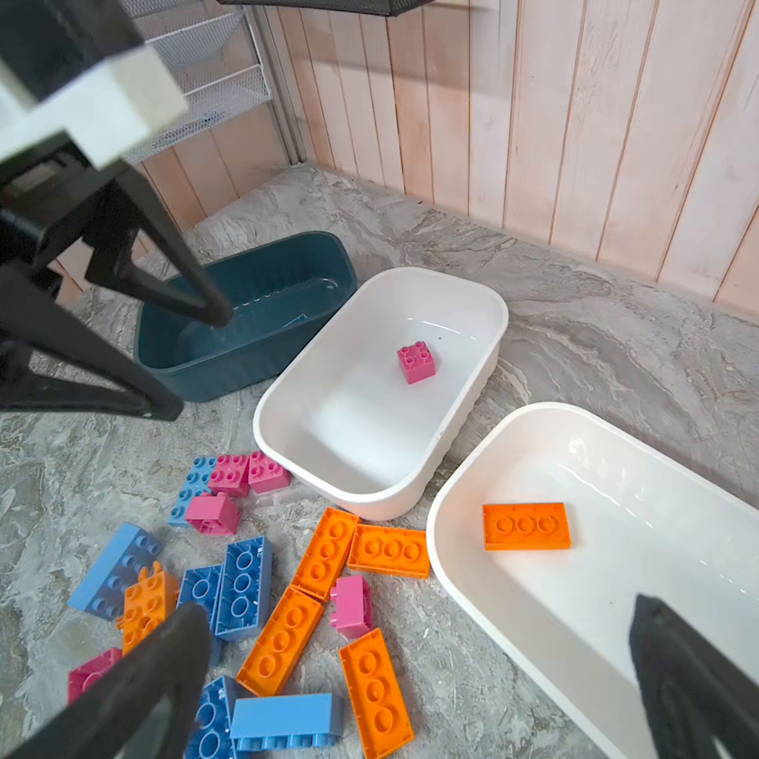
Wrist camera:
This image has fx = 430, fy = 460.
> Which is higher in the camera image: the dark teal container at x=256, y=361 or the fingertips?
In the camera image, the dark teal container at x=256, y=361 appears higher than the fingertips.
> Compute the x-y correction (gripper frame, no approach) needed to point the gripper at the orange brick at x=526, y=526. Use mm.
Aligning the claw with the orange brick at x=526, y=526 in gripper coordinates takes 89 mm to the right and 161 mm down.
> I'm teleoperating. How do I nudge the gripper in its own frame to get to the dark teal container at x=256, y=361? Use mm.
You'd move 163 mm to the left, 102 mm down and 353 mm forward.
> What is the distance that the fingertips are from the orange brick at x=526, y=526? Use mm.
I estimate 264 mm.
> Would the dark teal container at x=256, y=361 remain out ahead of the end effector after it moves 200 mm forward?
Yes.
